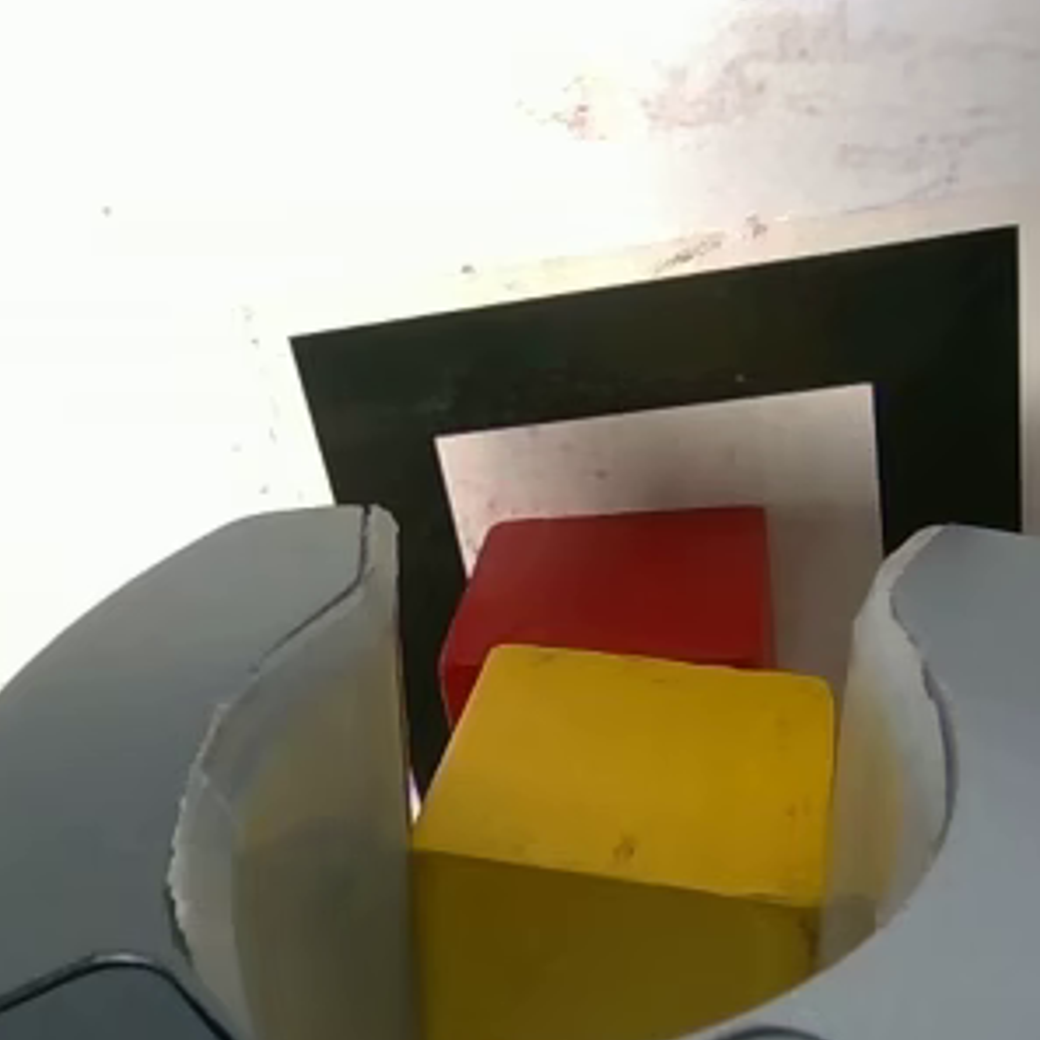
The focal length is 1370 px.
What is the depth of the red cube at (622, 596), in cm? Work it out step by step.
True size ≈ 4.2 cm
Edges: (453, 625), (767, 572)
Size in pixels = √((767 - 453)² + (625 - 572)²) = 318 px
Distance from the camera = focal length · true size / size in pixels = 1370 · 4.2 / 318 = 18.1 cm
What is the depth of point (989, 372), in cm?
17.7
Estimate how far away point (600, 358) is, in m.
0.19
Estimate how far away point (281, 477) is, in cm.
21.2
